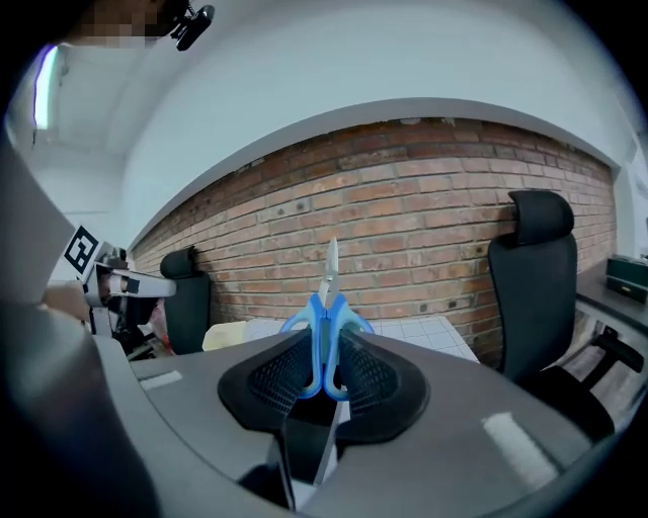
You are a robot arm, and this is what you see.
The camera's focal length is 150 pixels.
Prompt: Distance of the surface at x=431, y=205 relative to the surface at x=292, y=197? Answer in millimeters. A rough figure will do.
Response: 480 mm

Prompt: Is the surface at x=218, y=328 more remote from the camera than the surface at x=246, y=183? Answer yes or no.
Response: no

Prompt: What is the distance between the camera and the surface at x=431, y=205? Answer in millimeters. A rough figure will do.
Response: 415 mm

